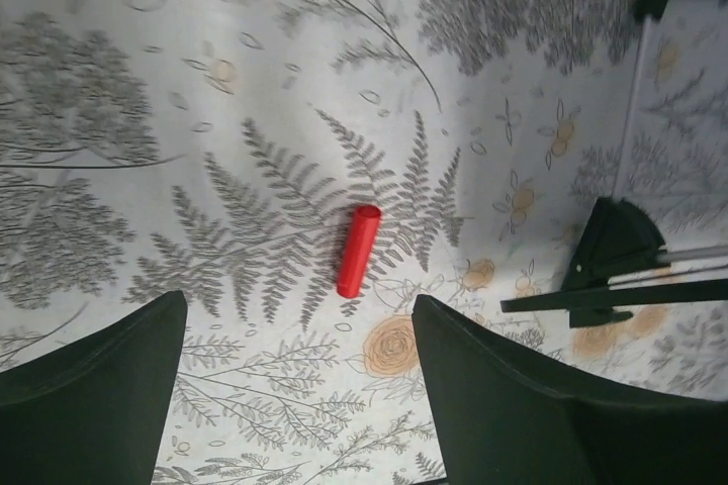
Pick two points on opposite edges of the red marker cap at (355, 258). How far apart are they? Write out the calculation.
Physical size ≈ 4.3 cm
Opposite edges: (346, 298), (369, 204)
Size in the image = √((369 - 346)² + (298 - 204)²) = 97 px
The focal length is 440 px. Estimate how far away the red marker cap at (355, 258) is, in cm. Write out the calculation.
Distance = focal length · physical size / size in the image = 440 · 4.3 / 97 = 19.5 cm
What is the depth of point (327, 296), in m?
0.205
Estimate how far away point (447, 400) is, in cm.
11.4
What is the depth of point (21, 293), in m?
0.165
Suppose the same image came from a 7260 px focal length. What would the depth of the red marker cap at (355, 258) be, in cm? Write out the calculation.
Distance = focal length · physical size / size in the image = 7260 · 4.3 / 97 = 321.8 cm
